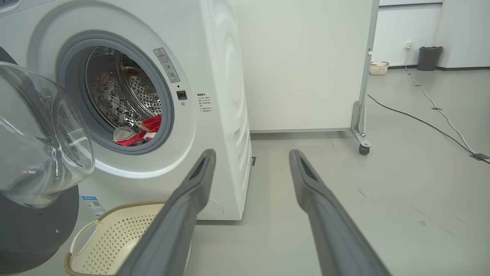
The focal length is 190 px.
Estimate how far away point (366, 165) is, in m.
0.851
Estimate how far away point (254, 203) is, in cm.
72.9
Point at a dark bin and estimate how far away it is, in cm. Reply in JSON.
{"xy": [429, 57], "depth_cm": 218.8}
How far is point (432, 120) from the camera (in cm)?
114.4
